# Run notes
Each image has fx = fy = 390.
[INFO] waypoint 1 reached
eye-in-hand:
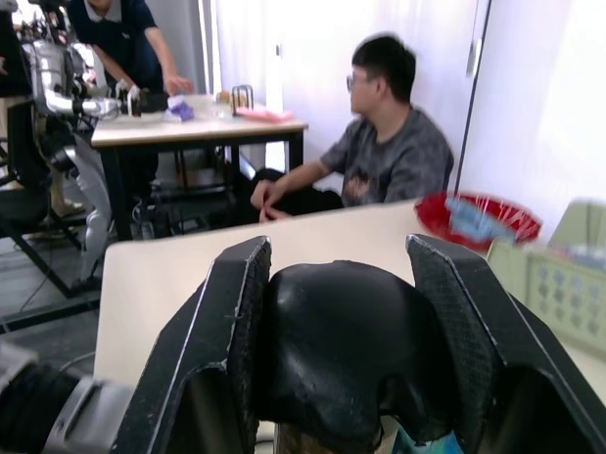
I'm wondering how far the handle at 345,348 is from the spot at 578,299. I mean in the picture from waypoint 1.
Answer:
approximately 50.1 centimeters
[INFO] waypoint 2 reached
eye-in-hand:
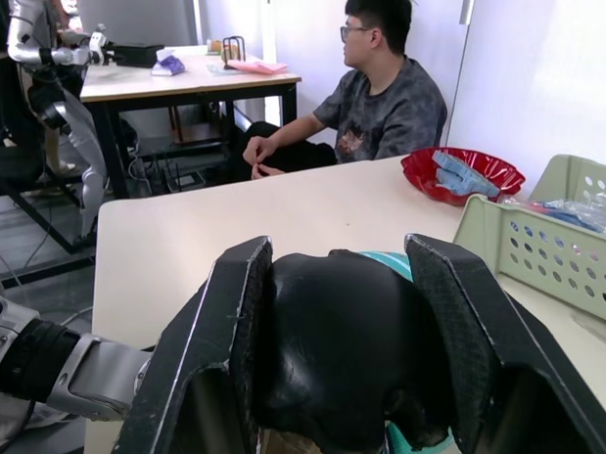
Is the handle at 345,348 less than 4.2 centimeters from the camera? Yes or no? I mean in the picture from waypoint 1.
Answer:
no
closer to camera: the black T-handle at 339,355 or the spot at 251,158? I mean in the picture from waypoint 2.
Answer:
the black T-handle at 339,355
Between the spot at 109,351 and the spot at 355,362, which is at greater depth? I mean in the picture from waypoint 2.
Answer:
the spot at 109,351
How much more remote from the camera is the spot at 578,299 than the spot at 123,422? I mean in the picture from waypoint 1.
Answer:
approximately 39.6 centimeters
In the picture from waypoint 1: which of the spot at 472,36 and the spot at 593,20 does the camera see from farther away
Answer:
the spot at 472,36
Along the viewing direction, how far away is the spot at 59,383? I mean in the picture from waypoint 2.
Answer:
approximately 29.9 centimeters
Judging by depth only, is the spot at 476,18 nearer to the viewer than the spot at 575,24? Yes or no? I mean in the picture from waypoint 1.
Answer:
no
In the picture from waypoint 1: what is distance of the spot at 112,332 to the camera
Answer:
approximately 50.8 centimeters
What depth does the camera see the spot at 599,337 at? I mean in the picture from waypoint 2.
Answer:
approximately 44.3 centimeters
